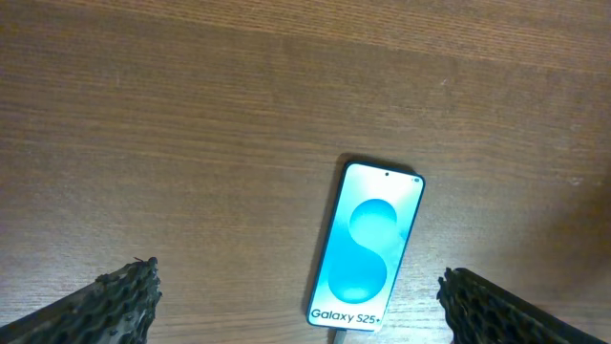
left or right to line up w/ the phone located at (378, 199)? right
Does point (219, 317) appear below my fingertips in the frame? yes
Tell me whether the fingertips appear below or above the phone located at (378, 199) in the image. below
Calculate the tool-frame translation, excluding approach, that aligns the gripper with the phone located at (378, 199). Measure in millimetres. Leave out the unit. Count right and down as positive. 63, 67
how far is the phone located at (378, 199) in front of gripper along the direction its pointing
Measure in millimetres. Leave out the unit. 161
